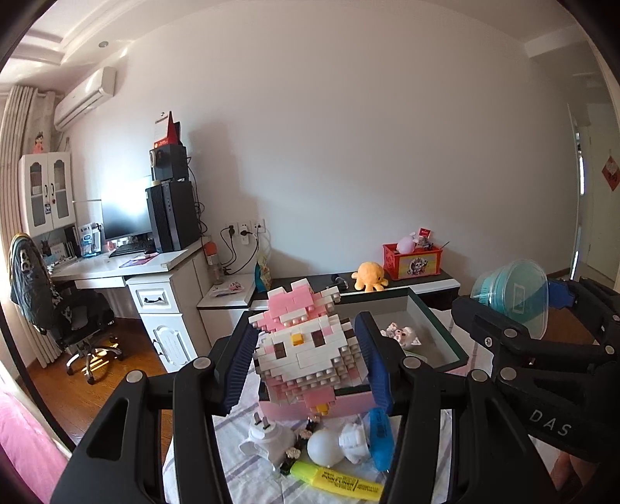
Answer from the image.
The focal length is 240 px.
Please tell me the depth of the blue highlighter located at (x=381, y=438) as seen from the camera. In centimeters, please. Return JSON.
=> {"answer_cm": 19.5}
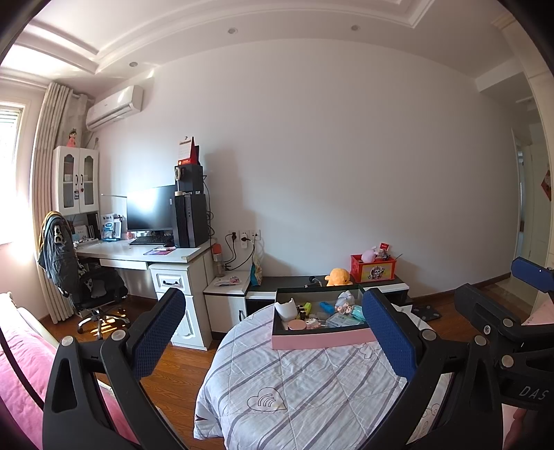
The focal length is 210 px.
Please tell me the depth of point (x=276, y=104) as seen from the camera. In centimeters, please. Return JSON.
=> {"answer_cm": 154.9}
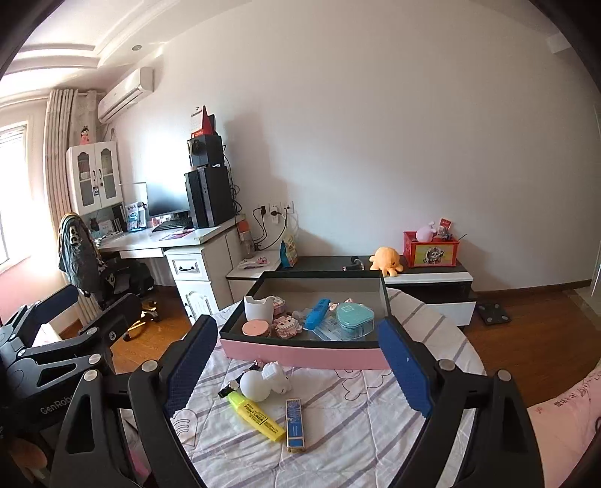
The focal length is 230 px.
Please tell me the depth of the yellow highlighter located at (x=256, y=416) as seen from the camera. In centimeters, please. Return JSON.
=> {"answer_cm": 24.4}
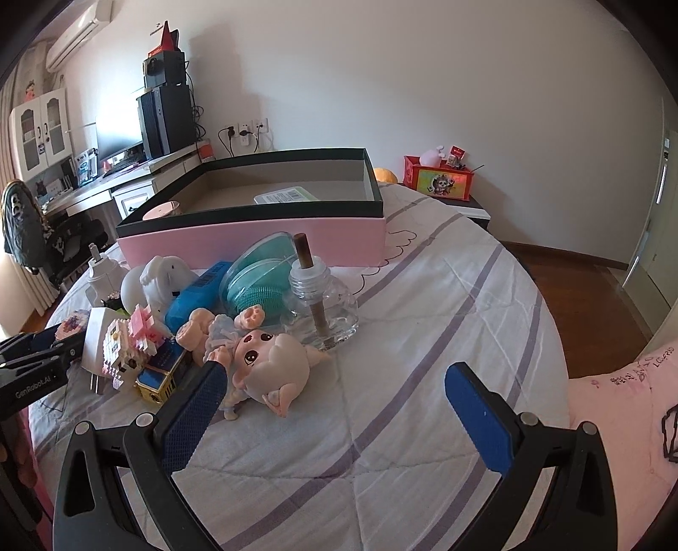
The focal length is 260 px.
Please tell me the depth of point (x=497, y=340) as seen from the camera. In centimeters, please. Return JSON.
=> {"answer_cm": 15.2}
